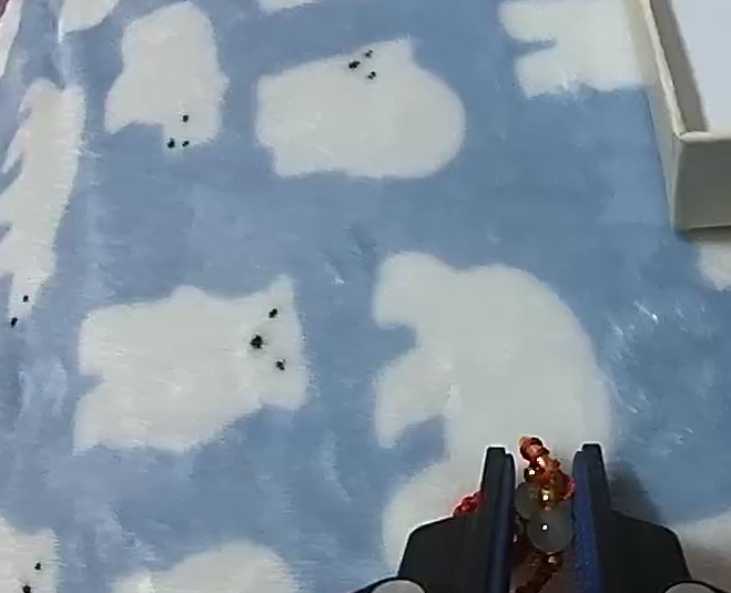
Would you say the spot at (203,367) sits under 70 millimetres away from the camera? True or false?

false

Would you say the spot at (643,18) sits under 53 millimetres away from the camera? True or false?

false

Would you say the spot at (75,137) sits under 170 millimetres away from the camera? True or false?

false

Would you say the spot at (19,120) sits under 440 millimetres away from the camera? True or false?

true

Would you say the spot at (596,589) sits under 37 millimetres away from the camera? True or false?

false

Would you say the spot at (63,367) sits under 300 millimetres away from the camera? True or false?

true

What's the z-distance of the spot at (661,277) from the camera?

It's 137 millimetres away.

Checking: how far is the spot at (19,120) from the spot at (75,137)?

They're about 48 millimetres apart.

